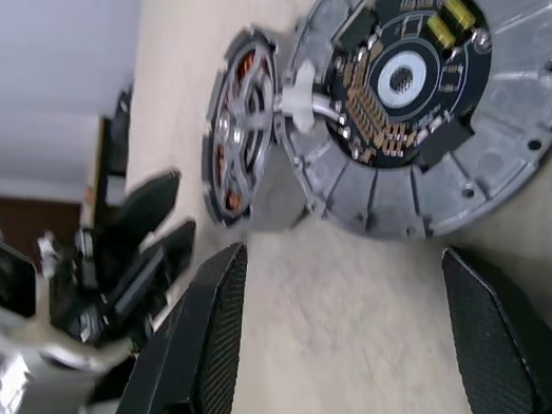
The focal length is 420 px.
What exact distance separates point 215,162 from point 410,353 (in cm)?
12.5

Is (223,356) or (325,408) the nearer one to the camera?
(223,356)

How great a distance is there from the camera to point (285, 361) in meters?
0.183

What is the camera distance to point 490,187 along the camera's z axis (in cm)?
9.0

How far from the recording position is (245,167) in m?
0.170

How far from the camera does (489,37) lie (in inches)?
3.55

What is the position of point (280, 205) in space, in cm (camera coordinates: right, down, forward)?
(0.2, -0.1, 16.8)

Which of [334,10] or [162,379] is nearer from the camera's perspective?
[162,379]

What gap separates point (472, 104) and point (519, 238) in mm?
33

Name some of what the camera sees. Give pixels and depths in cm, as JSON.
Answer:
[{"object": "round silver finned lid", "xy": [521, 72], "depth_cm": 8.5}]

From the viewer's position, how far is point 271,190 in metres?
0.162

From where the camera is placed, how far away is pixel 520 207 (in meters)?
0.090

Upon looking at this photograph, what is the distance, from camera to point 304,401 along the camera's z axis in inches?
6.61

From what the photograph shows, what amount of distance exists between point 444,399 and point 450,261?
0.135ft

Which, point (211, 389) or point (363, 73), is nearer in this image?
point (211, 389)

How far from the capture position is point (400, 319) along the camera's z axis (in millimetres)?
122

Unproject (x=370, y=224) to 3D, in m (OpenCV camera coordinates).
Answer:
(0.026, 0.005, 0.113)
